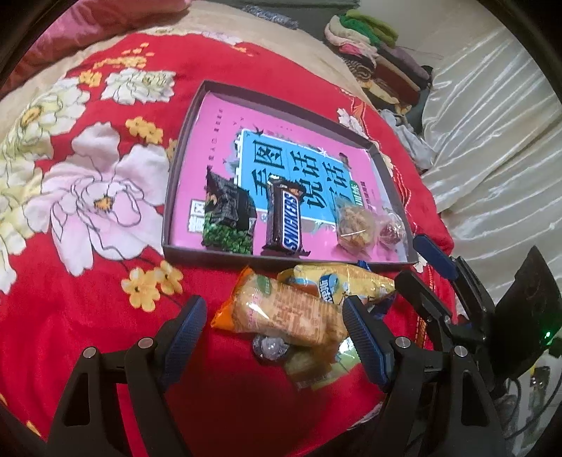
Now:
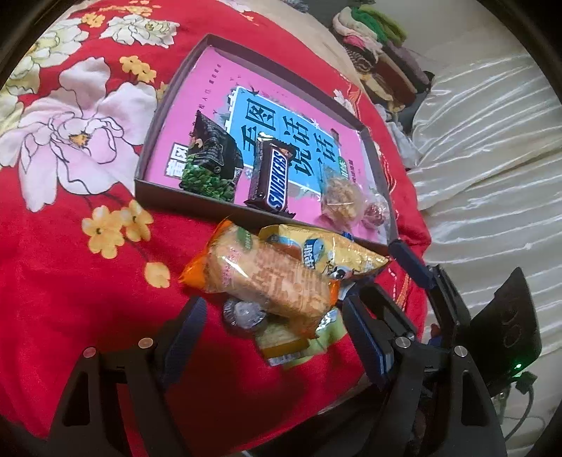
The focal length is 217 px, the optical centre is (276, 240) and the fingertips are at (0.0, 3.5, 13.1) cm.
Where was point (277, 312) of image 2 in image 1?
[299, 343]
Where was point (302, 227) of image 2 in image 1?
[317, 265]
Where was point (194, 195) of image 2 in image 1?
[216, 253]
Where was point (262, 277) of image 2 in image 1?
[282, 317]
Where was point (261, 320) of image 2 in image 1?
[285, 351]
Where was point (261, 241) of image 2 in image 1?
[280, 283]
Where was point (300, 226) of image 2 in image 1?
[314, 264]
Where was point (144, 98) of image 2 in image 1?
[156, 160]
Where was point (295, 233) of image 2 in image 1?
[310, 272]
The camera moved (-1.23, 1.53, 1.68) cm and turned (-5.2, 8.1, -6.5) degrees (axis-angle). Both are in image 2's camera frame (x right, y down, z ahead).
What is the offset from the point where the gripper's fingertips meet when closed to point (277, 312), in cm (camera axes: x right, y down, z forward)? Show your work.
Match in image 1: (299, 343)
Lens distortion: small
With the camera's turn undone = (299, 343) rotated by (5.2, -8.1, 6.5) degrees = (258, 320)
Shift in x = 258 − 277 = -19 px
Pixels from centre = 258 − 276 = -18 px
Depth = (focal length × move right − pixels from centre × move ahead) ÷ shift = (217 × (-1.23) − (-18) × 1.68) ÷ (-19) = (-266.91 − (-30.24)) ÷ (-19) = -236.67 ÷ (-19) = 12.5 cm
Right of the camera ≈ 0.0 cm
Down from the camera ≈ 4.3 cm
Offset = (right, down, depth) − fingertips = (0.0, 4.3, 12.5) − (0.0, 3.5, 13.1) = (0.0, 0.8, -0.6) cm
Between the fingers? yes
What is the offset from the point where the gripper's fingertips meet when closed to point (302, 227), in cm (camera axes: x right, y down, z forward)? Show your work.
Match in image 1: (317, 265)
Lens distortion: small
With the camera's turn undone = (317, 265) rotated by (5.2, -8.1, 6.5) degrees = (284, 248)
Shift in y = 248 − 227 = 21 px
Pixels from centre = 248 − 240 = 8 px
Depth = (focal length × move down − pixels from centre × move ahead) ÷ shift = (217 × 1.53 − 8 × 1.68) ÷ 21 = (332.01 − 13.44) ÷ 21 = 318.57 ÷ 21 = 15.2 cm
Right of the camera = (x − centre x) × depth ÷ focal length = (302 − 276) × 15.2 ÷ 217 = 1.8 cm
Down from the camera = (y − centre y) × depth ÷ focal length = (227 − 240) × 15.2 ÷ 217 = -0.9 cm
Offset = (right, down, depth) − fingertips = (1.8, -0.9, 15.2) − (0.0, 3.5, 13.1) = (1.8, -4.4, 2.1) cm
Between the fingers? no
